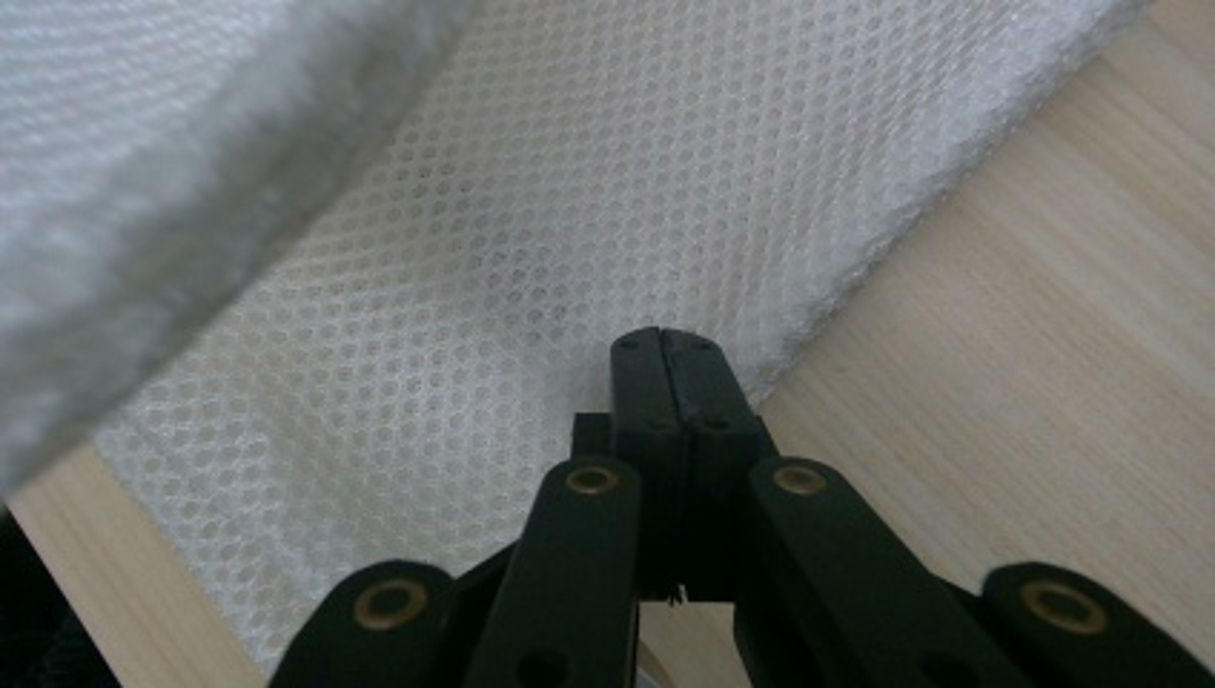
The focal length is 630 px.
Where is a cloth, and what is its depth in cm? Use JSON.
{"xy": [660, 164], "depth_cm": 10.3}
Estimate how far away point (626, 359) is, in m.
0.088
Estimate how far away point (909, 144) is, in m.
0.096
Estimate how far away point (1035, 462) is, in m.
0.108
